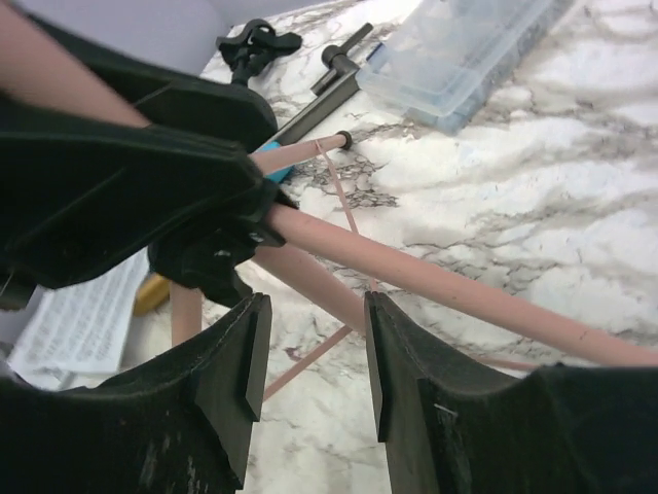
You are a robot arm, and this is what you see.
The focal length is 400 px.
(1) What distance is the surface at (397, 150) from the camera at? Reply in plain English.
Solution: Looking through the camera, the surface at (397, 150) is about 42.2 centimeters away.
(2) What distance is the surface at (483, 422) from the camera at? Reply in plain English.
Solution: Looking through the camera, the surface at (483, 422) is about 4.1 centimeters away.
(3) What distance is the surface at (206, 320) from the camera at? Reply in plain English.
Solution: Looking through the camera, the surface at (206, 320) is about 44.9 centimeters away.
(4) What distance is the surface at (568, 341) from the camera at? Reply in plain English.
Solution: Looking through the camera, the surface at (568, 341) is about 14.9 centimeters away.
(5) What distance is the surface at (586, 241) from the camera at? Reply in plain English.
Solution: Looking through the camera, the surface at (586, 241) is about 28.8 centimeters away.
